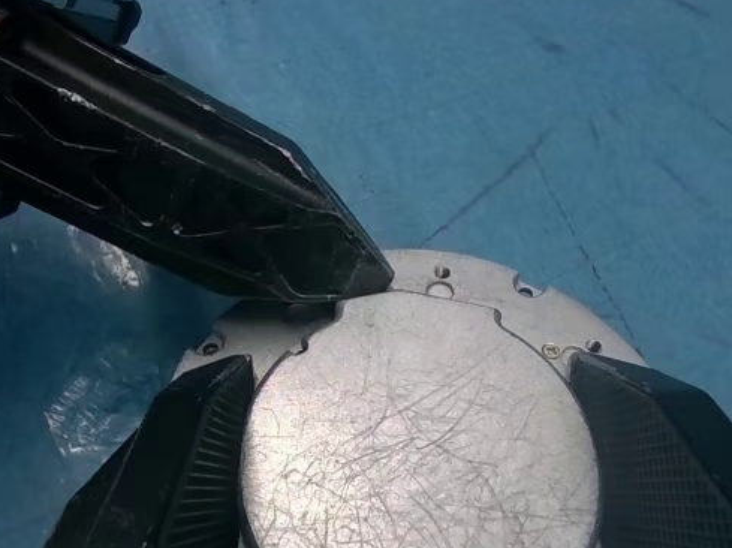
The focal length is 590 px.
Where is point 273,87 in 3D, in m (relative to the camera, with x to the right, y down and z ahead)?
(-0.031, -0.062, 0.200)

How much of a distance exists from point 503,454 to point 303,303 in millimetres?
43

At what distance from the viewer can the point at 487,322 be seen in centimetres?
10.5

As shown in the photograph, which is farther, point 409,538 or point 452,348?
point 452,348

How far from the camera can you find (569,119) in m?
0.210

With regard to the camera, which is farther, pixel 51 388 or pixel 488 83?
pixel 488 83

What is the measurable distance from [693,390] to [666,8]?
0.223 meters

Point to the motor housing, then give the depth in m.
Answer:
(416,467), 0.088 m

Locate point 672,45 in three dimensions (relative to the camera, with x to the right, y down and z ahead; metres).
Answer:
(0.119, -0.089, 0.238)

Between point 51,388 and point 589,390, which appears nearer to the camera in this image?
point 589,390

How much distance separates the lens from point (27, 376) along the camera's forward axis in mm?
140

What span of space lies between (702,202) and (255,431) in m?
0.171

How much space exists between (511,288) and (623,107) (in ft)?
0.443

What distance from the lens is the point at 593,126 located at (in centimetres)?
20.9

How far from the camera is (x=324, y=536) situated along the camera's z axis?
0.266ft

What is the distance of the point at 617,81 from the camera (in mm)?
223

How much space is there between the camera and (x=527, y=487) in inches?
3.40

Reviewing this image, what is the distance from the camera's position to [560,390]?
9.7 cm
